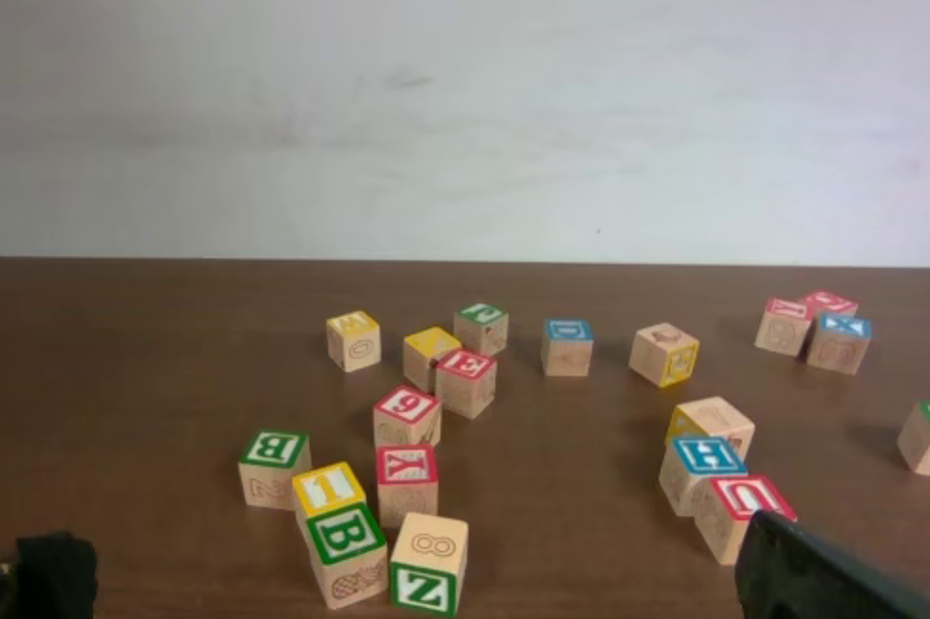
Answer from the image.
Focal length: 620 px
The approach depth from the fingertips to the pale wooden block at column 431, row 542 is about fourteen centimetres.
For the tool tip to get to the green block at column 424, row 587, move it one centimetre right, fourteen centimetres down and twelve centimetres forward.
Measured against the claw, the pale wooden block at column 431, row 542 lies right.
